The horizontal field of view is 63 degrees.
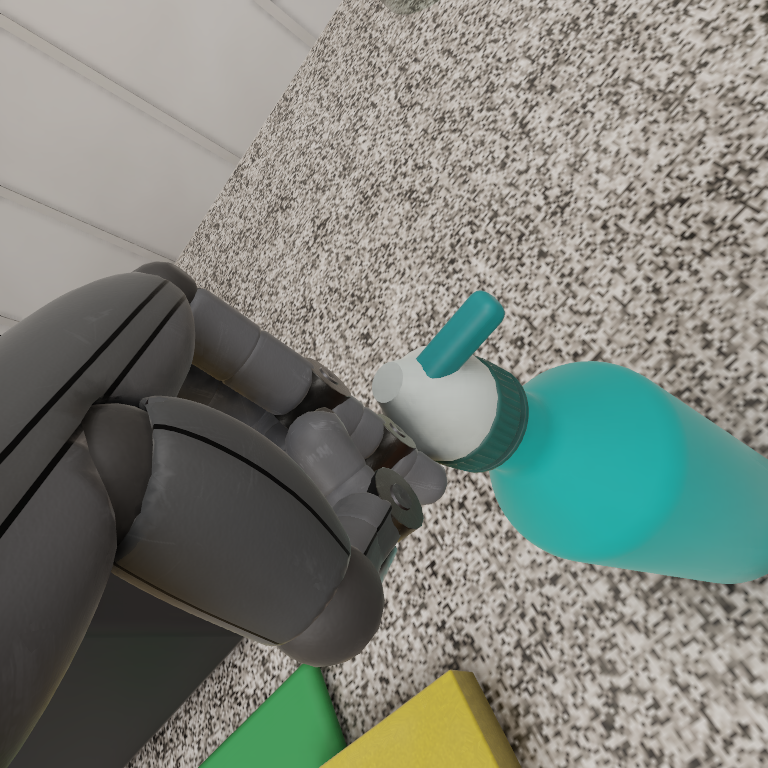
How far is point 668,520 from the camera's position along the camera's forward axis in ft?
0.618

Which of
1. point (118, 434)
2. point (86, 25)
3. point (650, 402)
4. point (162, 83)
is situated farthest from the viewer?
point (162, 83)

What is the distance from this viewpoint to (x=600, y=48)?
1.462 ft

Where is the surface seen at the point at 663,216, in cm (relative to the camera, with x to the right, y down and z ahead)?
(16.9, -10.1, 37.7)

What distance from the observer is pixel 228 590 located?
3.17 inches

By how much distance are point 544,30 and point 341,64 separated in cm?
28.2

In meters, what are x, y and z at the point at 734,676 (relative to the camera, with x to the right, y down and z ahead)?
(0.163, 0.136, 0.290)

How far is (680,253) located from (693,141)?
0.239 feet

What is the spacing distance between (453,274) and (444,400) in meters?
0.356

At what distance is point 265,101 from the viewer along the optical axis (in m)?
1.103

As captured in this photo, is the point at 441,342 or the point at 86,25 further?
the point at 86,25

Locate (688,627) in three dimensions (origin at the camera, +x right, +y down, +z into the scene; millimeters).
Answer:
(150, 120, 309)

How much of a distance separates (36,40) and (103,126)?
0.479 ft

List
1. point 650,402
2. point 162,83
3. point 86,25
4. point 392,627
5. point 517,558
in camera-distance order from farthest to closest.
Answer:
1. point 162,83
2. point 86,25
3. point 392,627
4. point 517,558
5. point 650,402

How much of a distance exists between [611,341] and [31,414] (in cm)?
35.7

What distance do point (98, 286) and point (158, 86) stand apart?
108.3 cm

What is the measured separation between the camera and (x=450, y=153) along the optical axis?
52.8 cm

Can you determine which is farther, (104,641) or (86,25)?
(86,25)

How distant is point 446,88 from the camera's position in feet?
1.822

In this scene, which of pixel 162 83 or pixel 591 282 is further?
pixel 162 83

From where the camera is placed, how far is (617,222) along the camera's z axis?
0.398 meters

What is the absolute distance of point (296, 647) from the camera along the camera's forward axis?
0.299 feet

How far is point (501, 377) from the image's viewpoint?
0.523ft
